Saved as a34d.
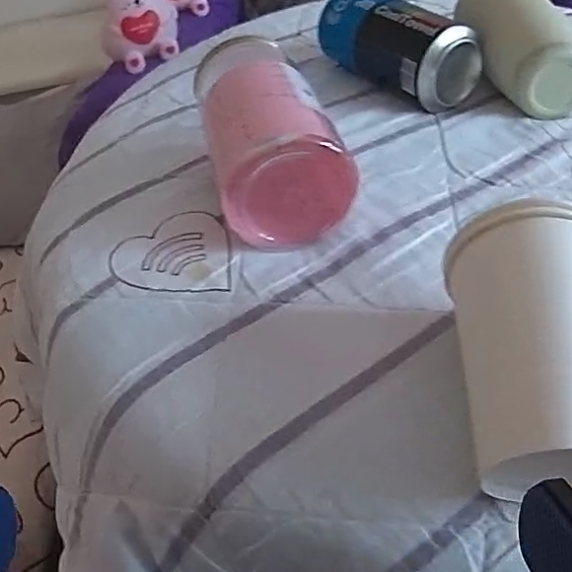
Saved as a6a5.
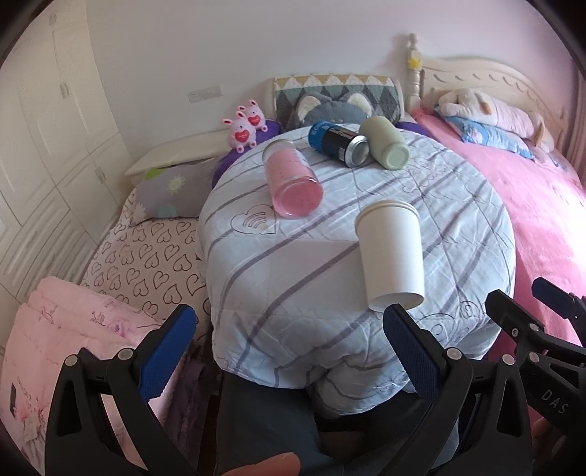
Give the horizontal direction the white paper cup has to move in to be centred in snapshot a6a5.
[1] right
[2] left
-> 2
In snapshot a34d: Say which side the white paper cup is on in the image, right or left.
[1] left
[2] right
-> 2
